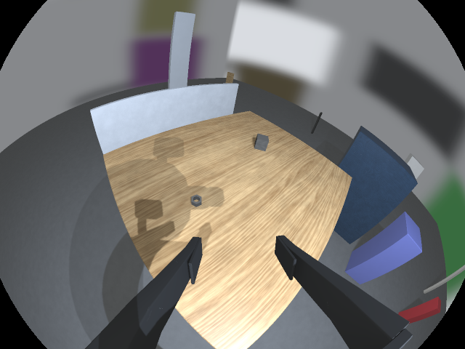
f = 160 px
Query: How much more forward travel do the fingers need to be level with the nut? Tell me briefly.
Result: Close to 27 centimeters.
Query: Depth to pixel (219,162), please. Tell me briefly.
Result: Estimated at 51 centimeters.
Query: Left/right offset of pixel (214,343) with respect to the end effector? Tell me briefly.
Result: Roughly 4 centimeters left.
